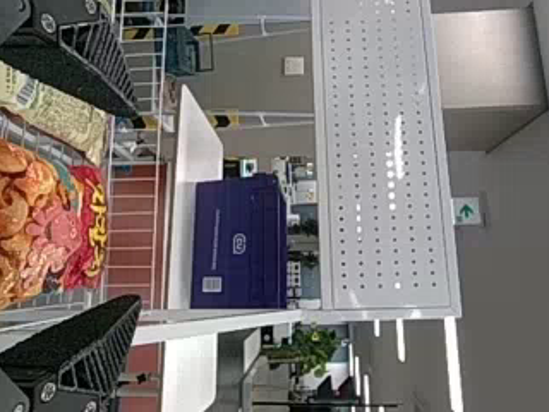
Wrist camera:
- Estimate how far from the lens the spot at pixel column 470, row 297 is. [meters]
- 3.10 m
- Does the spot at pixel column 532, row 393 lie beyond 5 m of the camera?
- no
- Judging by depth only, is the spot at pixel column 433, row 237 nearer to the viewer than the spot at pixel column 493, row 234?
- yes
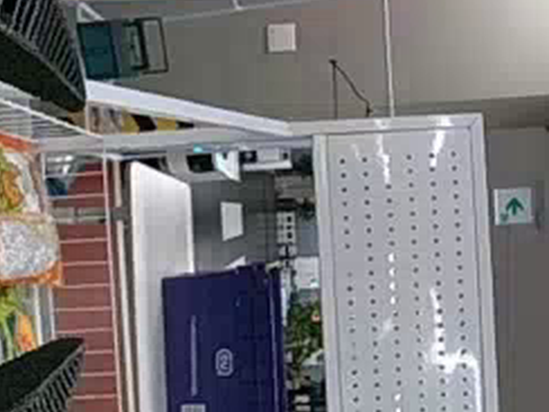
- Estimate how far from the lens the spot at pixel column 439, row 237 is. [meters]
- 0.55 m
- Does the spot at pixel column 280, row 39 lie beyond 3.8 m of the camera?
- no
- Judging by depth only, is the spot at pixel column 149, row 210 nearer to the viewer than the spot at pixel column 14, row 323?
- no
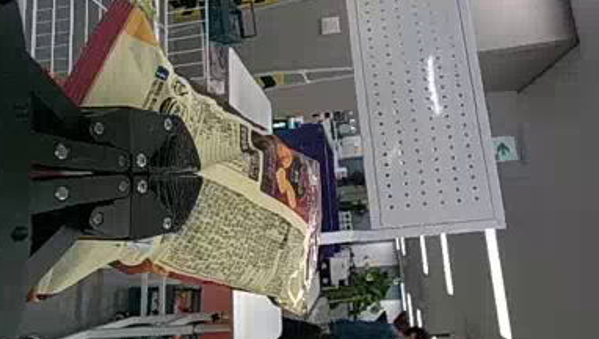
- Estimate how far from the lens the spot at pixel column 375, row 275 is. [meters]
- 8.18 m
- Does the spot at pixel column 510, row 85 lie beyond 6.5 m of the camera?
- no
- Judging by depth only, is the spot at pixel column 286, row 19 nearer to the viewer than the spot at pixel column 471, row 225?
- no
